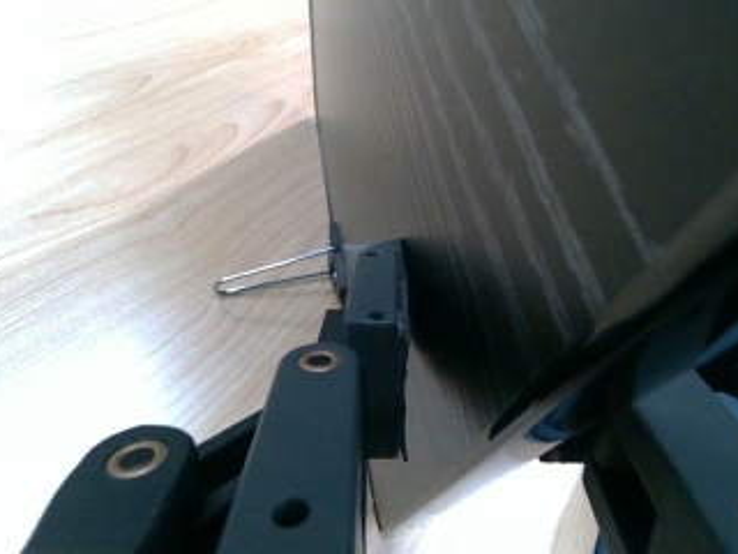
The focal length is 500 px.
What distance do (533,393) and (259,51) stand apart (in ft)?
1.35

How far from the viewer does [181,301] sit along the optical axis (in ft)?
0.91

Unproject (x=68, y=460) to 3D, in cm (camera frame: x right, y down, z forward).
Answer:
(-12.9, 7.9, 22.1)

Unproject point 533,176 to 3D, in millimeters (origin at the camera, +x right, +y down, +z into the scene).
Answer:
(20, -12, 60)

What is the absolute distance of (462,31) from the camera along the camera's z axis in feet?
0.26

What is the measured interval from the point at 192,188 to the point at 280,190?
5.5 centimetres

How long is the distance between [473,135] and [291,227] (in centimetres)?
25.9

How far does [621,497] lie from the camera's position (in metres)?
0.07

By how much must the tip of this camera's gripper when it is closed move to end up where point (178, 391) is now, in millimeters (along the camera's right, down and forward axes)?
(-111, 50, 140)

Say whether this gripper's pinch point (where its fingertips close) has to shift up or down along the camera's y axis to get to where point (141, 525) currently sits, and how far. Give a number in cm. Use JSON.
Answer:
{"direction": "down", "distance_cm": 1.9}

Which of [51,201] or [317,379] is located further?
[51,201]

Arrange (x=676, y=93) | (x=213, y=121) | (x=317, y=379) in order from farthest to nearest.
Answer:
(x=213, y=121)
(x=317, y=379)
(x=676, y=93)

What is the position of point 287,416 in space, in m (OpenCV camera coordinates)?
(-0.010, 0.018, 0.064)

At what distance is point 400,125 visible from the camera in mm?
131

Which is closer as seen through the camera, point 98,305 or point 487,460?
point 487,460

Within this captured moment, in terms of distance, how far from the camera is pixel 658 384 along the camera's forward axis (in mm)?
59

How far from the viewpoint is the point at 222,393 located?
0.847 ft

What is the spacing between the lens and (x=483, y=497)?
27.7cm

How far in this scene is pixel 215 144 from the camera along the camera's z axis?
34.0cm

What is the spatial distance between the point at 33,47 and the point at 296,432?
375 millimetres

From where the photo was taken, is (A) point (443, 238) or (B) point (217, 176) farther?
(B) point (217, 176)

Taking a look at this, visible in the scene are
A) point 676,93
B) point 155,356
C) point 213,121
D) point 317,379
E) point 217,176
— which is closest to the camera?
point 676,93

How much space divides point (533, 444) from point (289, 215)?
0.28 meters

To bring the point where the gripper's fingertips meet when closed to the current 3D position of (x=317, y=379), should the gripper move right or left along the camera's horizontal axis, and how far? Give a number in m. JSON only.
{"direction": "left", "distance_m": 0.025}

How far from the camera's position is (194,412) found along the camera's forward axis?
249mm

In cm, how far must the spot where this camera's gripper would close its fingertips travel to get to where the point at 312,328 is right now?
19.1

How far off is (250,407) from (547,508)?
18.2 centimetres
